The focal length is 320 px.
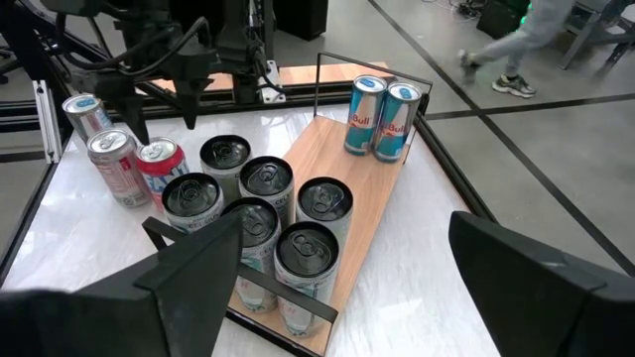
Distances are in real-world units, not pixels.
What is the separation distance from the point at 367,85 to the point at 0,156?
0.685 m

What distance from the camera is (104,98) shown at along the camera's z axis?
34.7 cm

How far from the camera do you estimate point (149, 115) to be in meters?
0.683

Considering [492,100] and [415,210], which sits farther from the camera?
[492,100]

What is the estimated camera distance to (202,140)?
657 mm

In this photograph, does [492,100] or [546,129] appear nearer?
[546,129]

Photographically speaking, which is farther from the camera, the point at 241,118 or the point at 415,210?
the point at 241,118

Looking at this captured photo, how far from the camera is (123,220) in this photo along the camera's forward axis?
0.514 m

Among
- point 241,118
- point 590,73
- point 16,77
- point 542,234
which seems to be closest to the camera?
point 241,118

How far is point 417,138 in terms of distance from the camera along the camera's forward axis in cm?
70.8

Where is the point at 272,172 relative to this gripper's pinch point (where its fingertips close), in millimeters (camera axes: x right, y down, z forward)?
(-57, -23, 217)

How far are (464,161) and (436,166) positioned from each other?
4.753 feet

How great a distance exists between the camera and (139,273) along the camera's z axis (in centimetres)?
6.7

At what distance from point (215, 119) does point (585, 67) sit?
11.681 ft

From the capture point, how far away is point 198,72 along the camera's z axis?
382 millimetres

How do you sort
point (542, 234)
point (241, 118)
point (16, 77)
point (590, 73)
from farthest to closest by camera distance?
1. point (590, 73)
2. point (16, 77)
3. point (542, 234)
4. point (241, 118)

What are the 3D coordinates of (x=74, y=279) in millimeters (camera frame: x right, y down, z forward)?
(-339, 144, 444)

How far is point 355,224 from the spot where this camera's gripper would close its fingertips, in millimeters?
380

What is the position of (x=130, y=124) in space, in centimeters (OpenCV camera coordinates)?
(-23.4, -6.5, 39.9)

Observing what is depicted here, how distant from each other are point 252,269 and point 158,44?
0.897 ft

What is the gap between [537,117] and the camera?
2.309 metres

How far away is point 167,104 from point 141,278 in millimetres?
689

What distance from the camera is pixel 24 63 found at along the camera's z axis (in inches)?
21.78

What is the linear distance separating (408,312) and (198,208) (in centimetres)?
31.9

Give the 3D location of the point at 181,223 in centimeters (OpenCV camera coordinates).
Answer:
(-12.2, 4.3, 28.7)

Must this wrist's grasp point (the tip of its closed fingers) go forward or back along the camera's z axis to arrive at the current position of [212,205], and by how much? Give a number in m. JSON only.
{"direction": "forward", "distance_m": 0.183}

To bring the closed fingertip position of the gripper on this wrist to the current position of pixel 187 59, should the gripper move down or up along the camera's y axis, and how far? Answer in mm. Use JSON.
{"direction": "up", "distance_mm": 153}
